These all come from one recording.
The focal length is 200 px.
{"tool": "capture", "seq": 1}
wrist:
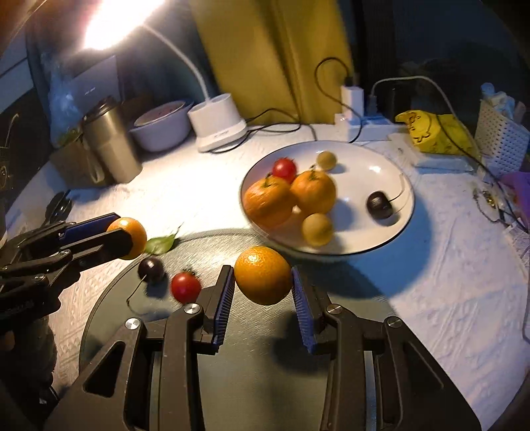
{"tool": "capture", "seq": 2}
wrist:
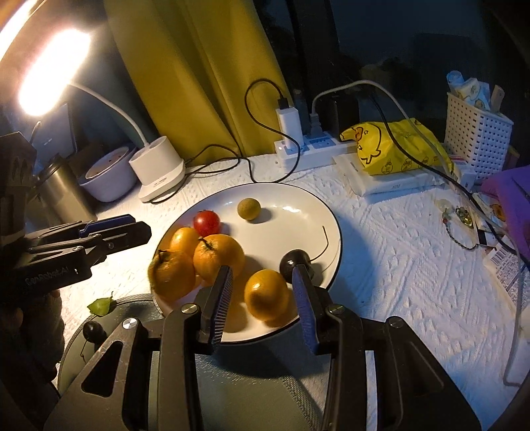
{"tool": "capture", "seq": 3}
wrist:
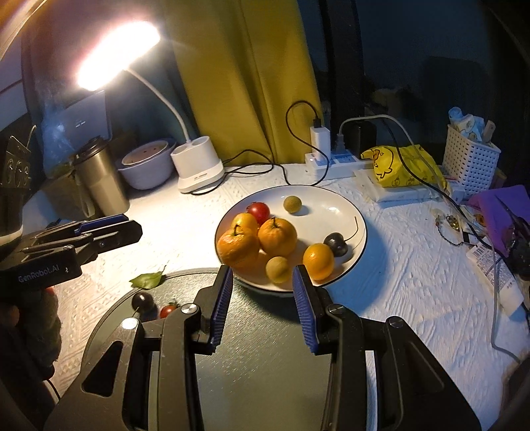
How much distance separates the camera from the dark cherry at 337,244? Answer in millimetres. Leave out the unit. 203
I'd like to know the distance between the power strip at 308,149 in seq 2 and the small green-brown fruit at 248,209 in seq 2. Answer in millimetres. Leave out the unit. 134
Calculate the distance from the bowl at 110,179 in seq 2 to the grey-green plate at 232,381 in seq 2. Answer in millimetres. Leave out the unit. 384
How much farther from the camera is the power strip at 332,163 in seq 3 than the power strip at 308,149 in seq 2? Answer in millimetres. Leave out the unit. 66
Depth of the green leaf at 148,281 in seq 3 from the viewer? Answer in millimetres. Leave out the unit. 225
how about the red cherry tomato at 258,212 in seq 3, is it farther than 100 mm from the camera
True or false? True.
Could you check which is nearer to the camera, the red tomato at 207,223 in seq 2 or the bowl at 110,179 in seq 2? red tomato
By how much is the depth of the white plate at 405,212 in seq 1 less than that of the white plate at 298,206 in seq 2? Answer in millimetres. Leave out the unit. 59
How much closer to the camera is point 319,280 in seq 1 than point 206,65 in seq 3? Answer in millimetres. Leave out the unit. 129
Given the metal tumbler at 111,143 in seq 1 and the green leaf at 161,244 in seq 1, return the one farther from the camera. metal tumbler
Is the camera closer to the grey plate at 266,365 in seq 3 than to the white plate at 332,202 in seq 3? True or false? True.
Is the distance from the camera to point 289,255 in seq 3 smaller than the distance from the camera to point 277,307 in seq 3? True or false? False.
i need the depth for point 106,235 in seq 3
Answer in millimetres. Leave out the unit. 119
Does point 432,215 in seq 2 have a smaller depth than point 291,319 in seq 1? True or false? False.
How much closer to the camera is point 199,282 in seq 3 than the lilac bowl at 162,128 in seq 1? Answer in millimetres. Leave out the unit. 107
